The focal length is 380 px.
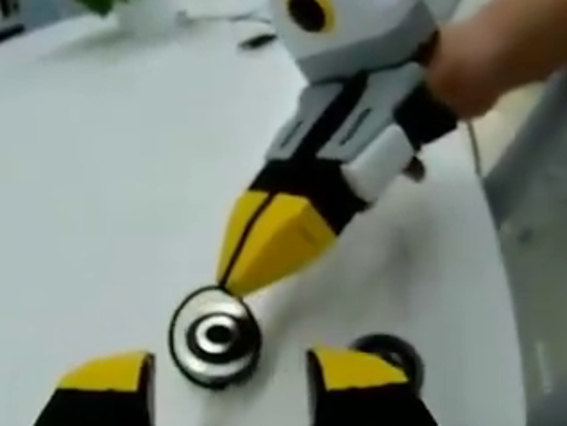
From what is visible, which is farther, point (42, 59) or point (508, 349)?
point (42, 59)

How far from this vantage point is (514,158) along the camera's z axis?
30.0 centimetres

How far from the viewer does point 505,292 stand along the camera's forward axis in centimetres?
22.0

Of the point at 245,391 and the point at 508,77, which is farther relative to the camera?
the point at 508,77

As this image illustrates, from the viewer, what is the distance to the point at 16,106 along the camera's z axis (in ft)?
1.417

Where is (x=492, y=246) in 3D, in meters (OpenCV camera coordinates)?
(0.158, 0.028, 0.254)

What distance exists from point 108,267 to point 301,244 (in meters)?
0.136

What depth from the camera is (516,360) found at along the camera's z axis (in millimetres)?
180

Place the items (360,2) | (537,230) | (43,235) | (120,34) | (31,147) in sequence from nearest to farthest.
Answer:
(360,2)
(43,235)
(537,230)
(31,147)
(120,34)

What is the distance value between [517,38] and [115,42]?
0.795 metres

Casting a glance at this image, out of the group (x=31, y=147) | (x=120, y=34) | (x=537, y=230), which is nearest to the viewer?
(x=537, y=230)

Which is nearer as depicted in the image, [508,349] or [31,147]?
[508,349]

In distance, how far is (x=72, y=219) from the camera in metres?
0.256

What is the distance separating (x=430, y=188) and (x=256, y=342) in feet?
0.685

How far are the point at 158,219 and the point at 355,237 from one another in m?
0.139

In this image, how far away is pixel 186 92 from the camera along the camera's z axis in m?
0.462

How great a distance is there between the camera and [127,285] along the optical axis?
0.699 ft

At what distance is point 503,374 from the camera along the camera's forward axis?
17.3cm

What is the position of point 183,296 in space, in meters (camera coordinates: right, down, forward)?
(-0.057, 0.049, 0.211)

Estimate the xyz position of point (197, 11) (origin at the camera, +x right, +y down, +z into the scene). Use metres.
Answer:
(-0.238, -0.590, 0.984)

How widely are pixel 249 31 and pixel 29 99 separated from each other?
490 millimetres

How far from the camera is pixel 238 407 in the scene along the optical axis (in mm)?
161

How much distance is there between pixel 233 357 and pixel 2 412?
124 millimetres
